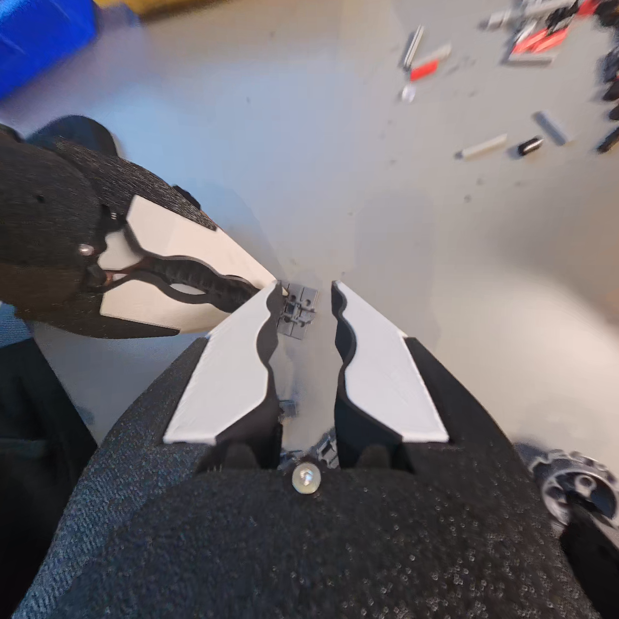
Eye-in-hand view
Estimate depth: the spot at x=459, y=369. Roughly is fine. Use a full sentence. -> The camera sees the spot at x=459, y=369 at a depth of 16 cm.
How far does the camera sit from the spot at x=520, y=150? Roughly is fine. Use a full sentence. -> Measured from the camera, the spot at x=520, y=150 is 15 cm away.
Range to the spot at x=356, y=440? Roughly is fine. Use a full sentence. -> The z-distance from the camera to the spot at x=356, y=440 is 7 cm.
What depth does the camera see the spot at x=179, y=573 at? Roughly is fine. Use a full sentence. -> The picture puts the spot at x=179, y=573 at a depth of 4 cm.
